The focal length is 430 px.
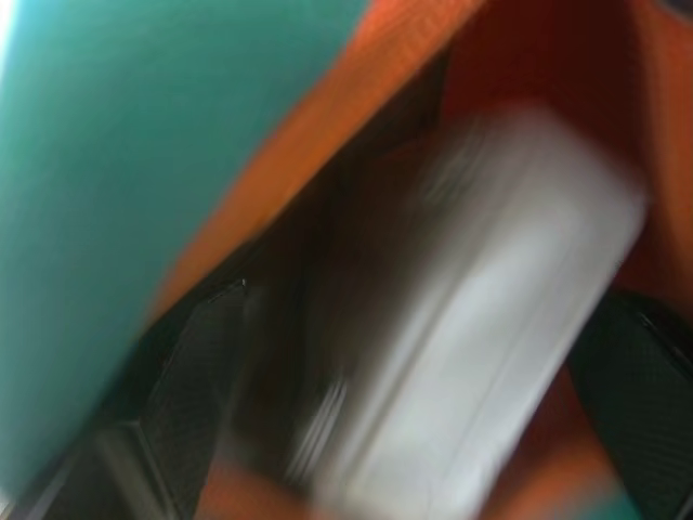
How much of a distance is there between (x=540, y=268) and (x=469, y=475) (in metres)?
0.04

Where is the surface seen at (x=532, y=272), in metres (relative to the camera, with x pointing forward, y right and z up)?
(0.064, 0.028, -0.002)

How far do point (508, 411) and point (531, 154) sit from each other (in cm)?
3.9

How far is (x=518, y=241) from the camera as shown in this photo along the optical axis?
0.07 m

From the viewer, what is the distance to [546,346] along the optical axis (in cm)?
6.5

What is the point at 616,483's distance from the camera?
2.97 inches

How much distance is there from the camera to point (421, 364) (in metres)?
0.07

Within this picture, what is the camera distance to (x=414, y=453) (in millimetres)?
66

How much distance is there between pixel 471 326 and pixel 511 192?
0.072ft

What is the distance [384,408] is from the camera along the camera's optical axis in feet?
0.21

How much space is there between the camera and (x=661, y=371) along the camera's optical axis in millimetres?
65

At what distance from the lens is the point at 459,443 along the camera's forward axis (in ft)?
0.22

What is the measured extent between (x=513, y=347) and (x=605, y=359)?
0.087 feet

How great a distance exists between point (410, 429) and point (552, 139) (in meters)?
0.05

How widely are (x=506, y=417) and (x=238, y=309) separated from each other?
52 mm

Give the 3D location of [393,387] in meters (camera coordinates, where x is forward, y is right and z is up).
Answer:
(0.064, 0.007, -0.019)

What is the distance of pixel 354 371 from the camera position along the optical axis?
0.07 meters

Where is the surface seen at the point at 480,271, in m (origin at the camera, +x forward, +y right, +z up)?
(0.066, 0.021, -0.002)
